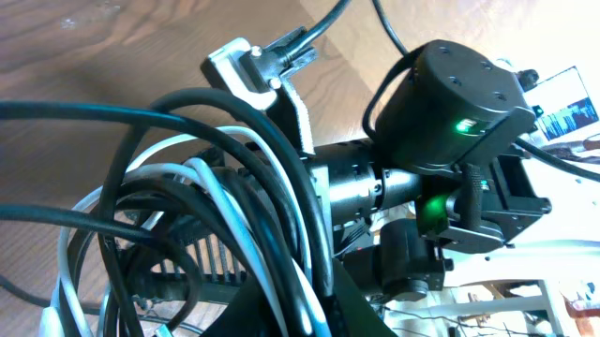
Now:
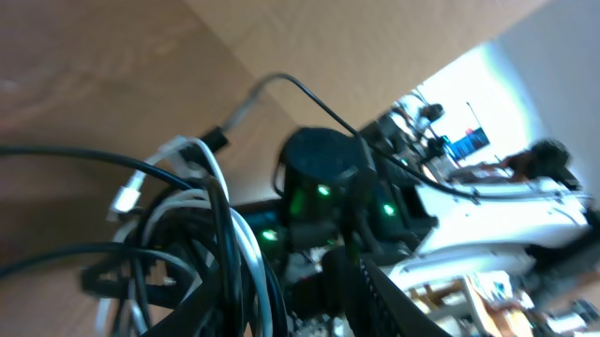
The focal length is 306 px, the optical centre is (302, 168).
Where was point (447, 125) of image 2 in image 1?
[542, 96]
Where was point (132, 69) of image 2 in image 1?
[192, 12]
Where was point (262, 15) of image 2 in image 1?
out of view
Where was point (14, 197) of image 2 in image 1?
[70, 134]
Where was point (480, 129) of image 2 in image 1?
[587, 100]
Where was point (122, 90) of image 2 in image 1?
[180, 33]
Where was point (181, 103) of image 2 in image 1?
hidden
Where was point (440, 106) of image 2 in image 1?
[534, 72]
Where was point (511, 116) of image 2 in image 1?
out of view
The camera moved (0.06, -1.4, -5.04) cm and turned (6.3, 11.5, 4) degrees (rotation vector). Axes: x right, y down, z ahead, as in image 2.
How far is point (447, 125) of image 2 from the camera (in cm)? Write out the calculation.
Match in image 1: (542, 96)
Lens distortion: small
Without the rotation = (542, 96) rotated by (-6.3, -11.5, -4) degrees = (448, 125)
Disparity in x = 448 - 447 = 1 px, too small to triangulate
Estimated depth: about 328.3 cm
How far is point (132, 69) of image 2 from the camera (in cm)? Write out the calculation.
Match in image 1: (192, 12)
Lens distortion: small
Without the rotation = (192, 12) rotated by (-6.3, -11.5, -4) degrees = (113, 50)
Disparity in x = 113 - 132 = -19 px
Pixels from centre = 113 - 302 = -189 px
Depth = (focal length * move right - pixels from centre * move ahead) / disparity = (306 * 0.06 - (-189) * (-5.04)) / (-19) = (18.36 - 952.56) / (-19) = -934.2 / (-19) = 49.2 cm
